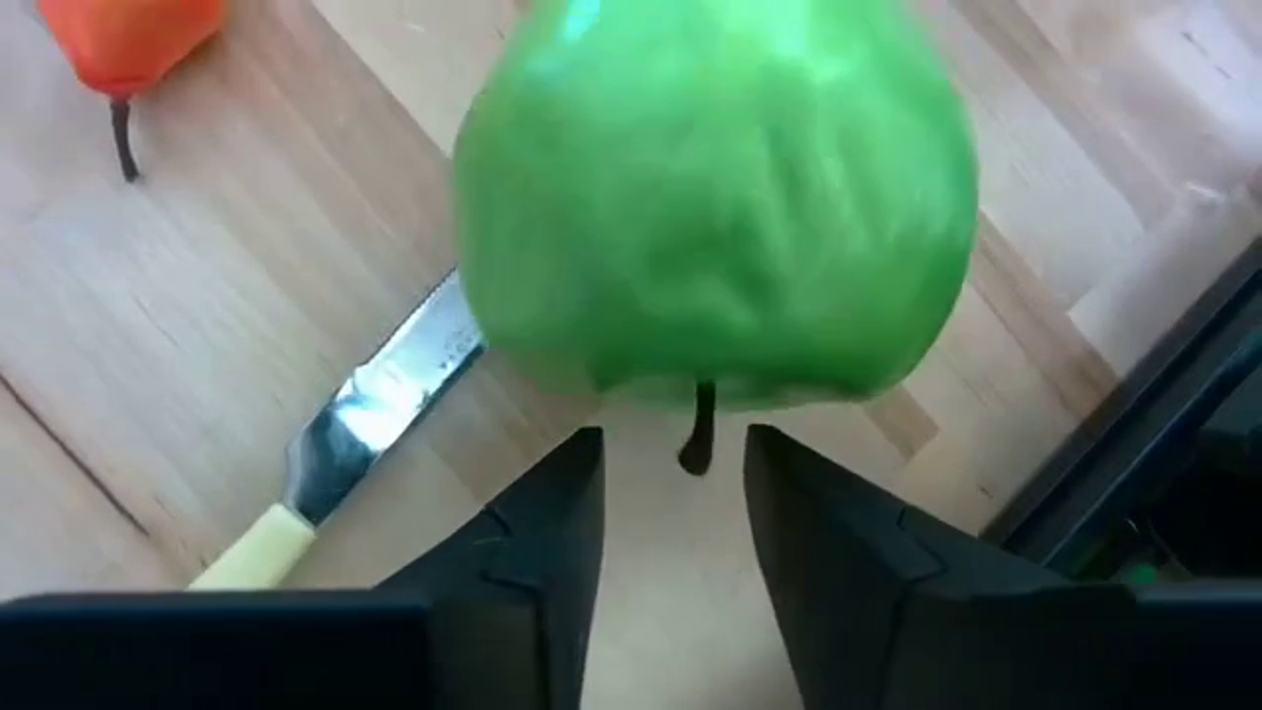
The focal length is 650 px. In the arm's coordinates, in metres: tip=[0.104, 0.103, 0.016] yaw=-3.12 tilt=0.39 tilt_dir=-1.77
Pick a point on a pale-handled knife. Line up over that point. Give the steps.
Pale-handled knife: at (348, 464)
Spot straight below the gripper: (663, 441)
Gap right in the picture ≈ -0.064 m
Gap up in the picture ≈ -0.004 m
Picture right, in the arm's axes = (cos(yaw), sin(yaw)) = (cos(-3.12), sin(-3.12)) = (-1.000, -0.022)
Picture up, in the arm's axes = (-sin(yaw), cos(yaw)) = (0.022, -1.000)
Move = gap right * picture right + gap up * picture up = -0.064 * (-1.000, -0.022) + (-0.004) * (0.022, -1.000) = (0.064, 0.005) m
Goal = tip + move = (0.104, 0.103) + (0.064, 0.005) = (0.168, 0.108) m
Distance to move = sqrt(0.064^2 + 0.005^2) = 0.064 m
Lined up already (within 0.02 m)? 0.064 >= 0.02, so no
